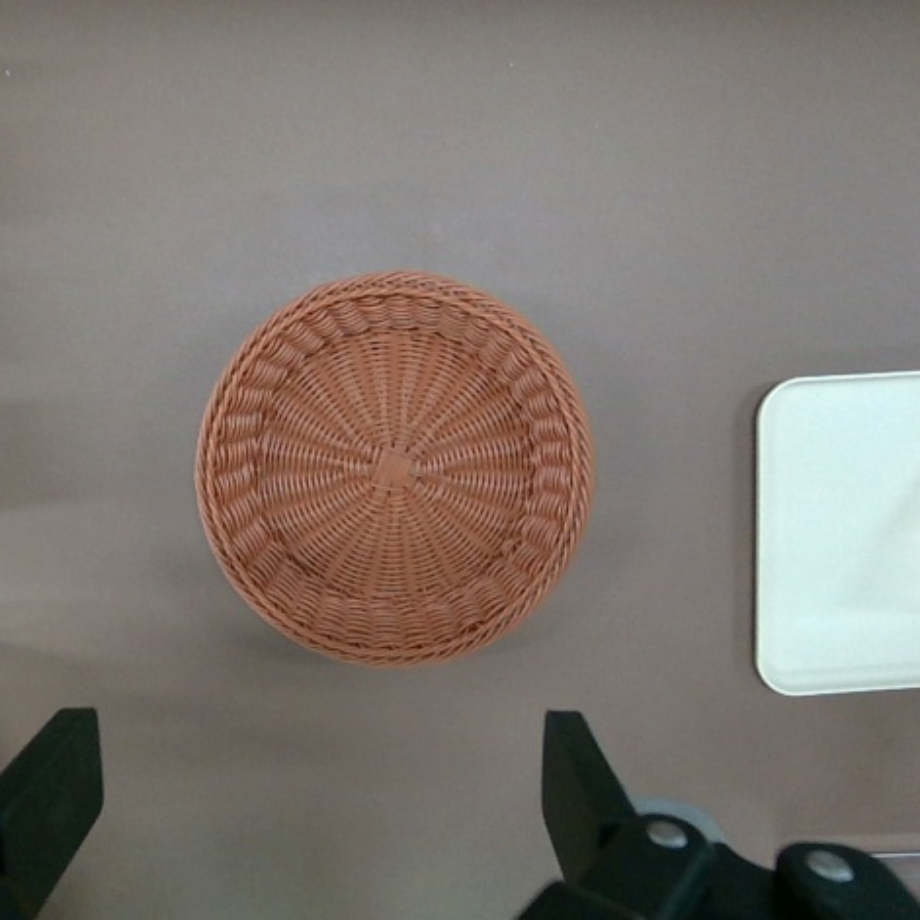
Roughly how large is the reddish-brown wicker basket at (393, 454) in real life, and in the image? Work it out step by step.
Real span ~ 29.3 cm
Opposite edges: (254, 608), (533, 329)
Span in pixels = sqrt((533 - 254)**2 + (608 - 329)**2) = 395 px
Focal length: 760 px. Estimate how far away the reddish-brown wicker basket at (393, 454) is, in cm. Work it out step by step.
Distance = focal length * real span / span in pixels = 760 * 29.3 / 395 = 56.4 cm
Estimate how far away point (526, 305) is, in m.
0.602
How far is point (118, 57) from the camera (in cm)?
57.8
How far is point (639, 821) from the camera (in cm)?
10.8
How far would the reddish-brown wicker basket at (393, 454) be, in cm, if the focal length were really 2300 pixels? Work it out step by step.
Distance = focal length * real span / span in pixels = 2300 * 29.3 / 395 = 170.6 cm
